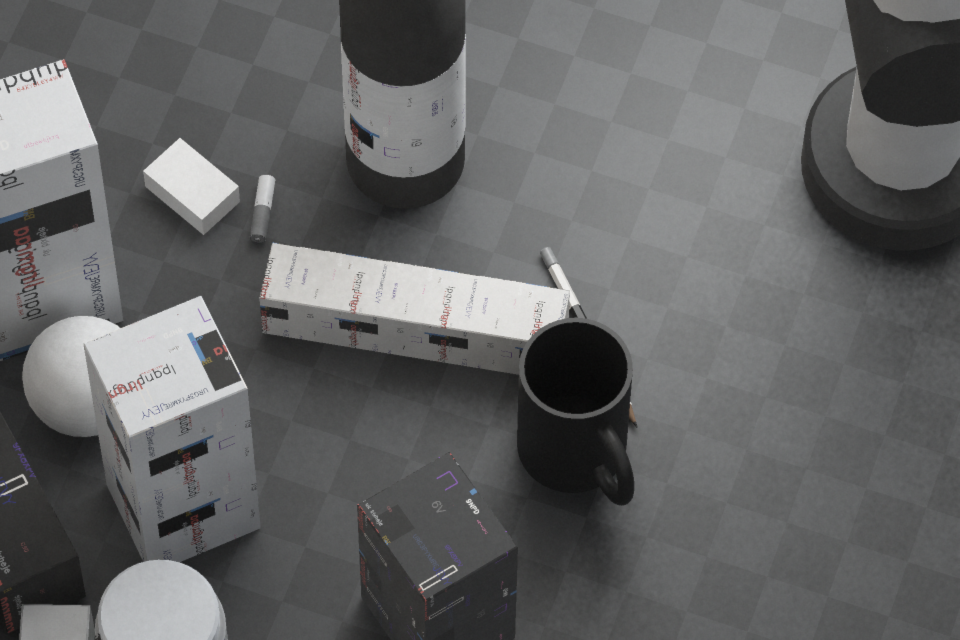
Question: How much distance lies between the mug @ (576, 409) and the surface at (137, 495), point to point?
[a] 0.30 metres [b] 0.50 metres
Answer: a

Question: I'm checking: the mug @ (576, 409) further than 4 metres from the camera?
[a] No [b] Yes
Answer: a

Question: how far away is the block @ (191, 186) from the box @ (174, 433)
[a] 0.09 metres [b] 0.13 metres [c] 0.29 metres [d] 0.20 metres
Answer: c

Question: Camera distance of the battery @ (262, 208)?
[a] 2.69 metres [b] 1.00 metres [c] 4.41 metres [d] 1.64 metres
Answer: a

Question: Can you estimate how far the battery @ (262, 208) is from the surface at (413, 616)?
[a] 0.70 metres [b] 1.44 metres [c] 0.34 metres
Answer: c

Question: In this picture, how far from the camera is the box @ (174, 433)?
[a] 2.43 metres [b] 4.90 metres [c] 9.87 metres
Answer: a

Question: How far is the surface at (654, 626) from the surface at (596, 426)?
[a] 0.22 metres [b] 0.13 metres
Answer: b

